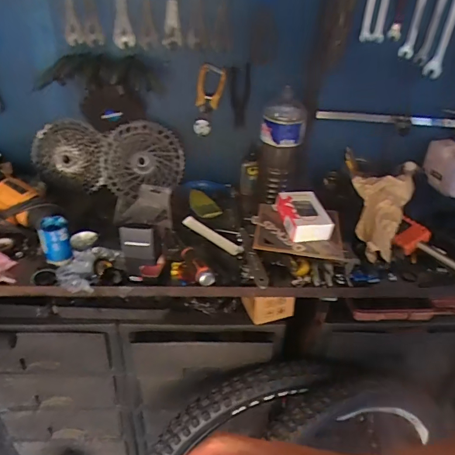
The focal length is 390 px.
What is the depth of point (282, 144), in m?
0.91
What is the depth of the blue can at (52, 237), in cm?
78.9
